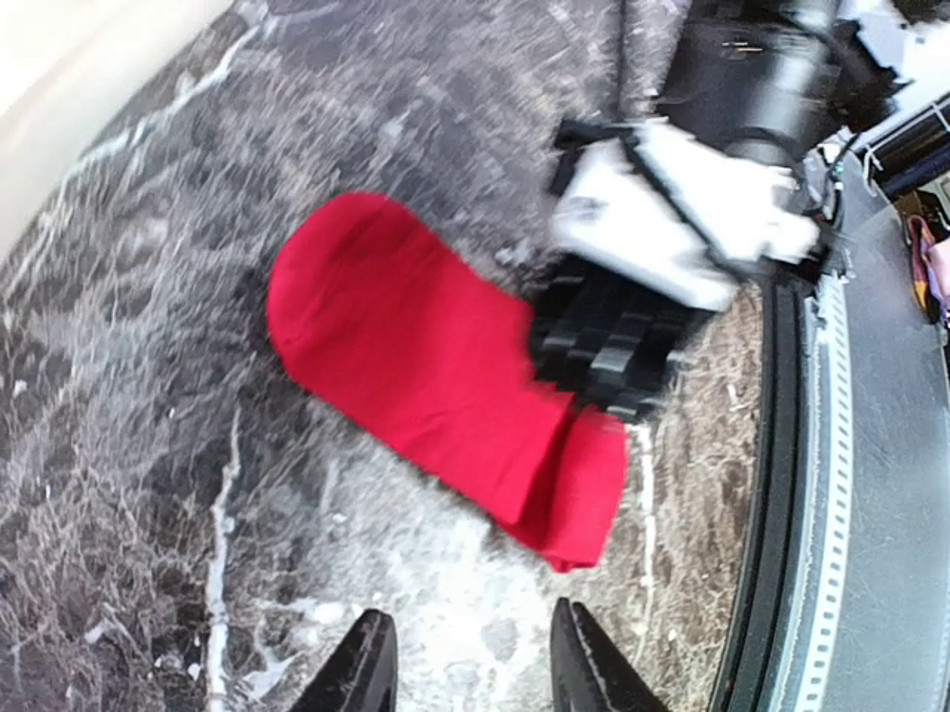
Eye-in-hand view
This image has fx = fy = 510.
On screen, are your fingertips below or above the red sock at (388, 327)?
below
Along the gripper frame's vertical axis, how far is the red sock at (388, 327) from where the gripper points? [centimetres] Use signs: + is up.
2.3
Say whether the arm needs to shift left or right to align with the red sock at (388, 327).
left
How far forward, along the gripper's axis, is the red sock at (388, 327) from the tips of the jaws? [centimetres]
10.2
